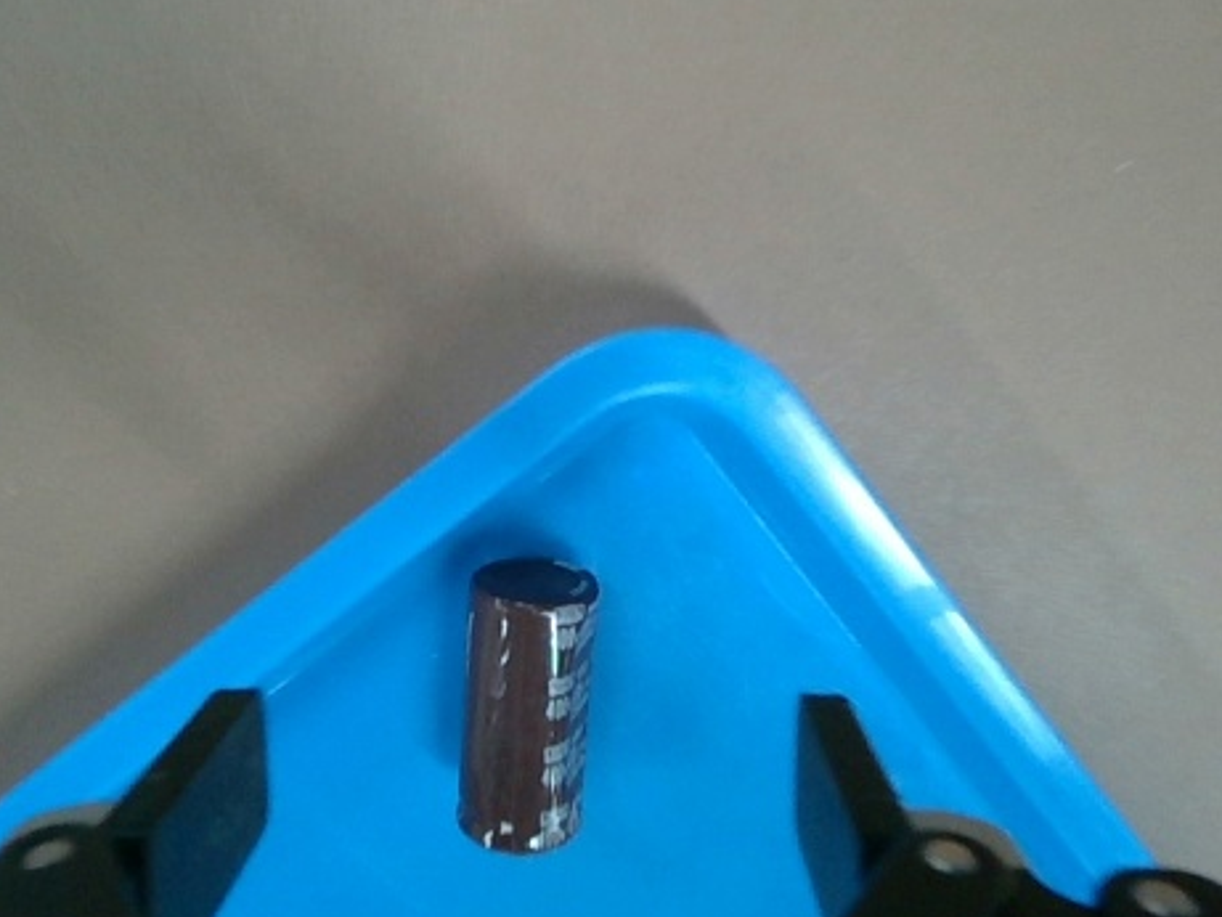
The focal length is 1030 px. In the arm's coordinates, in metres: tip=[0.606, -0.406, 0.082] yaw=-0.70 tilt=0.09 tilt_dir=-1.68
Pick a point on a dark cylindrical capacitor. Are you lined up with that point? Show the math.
Dark cylindrical capacitor: pixel (528, 703)
Going straight down, the gripper lands at: (533, 617)
Gap right in the image ≈ -0.002 m
Gap up in the image ≈ -0.020 m
Image right, in the arm's axes = (cos(yaw), sin(yaw)) = (cos(-0.70), sin(-0.70)) = (0.765, -0.644)
Image up, in the arm's axes = (-sin(yaw), cos(yaw)) = (0.644, 0.765)
Move = gap right × image right + gap up × image up = -0.002 × (0.765, -0.644) + (-0.020) × (0.644, 0.765) = (-0.014, -0.014) m
Goal = tip + move = (0.606, -0.406) + (-0.014, -0.014) = (0.592, -0.420) m
Length of the move = √((-0.014)² + (-0.014)²) = 0.01980 m
Lined up (within 0.02 m)? 0.01980 < 0.02, so yes
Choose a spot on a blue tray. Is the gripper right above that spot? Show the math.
Blue tray: pixel (693, 375)
Going straight down, the gripper lands at: (533, 617)
Gap right in the image ≈ 0.034 m
Gap up in the image ≈ 0.053 m
Image right, in the arm's axes = (cos(yaw), sin(yaw)) = (cos(-0.70), sin(-0.70)) = (0.765, -0.644)
Image up, in the arm's axes = (-sin(yaw), cos(yaw)) = (0.644, 0.765)
Move = gap right × image right + gap up × image up = 0.034 × (0.765, -0.644) + 0.053 × (0.644, 0.765) = (0.060, 0.019) m
Goal = tip + move = (0.606, -0.406) + (0.060, 0.019) = (0.666, -0.387) m
Length of the move = √(0.060² + 0.019²) = 0.063 m
Lined up (within 0.02 m)? 0.063 ≥ 0.02, so no
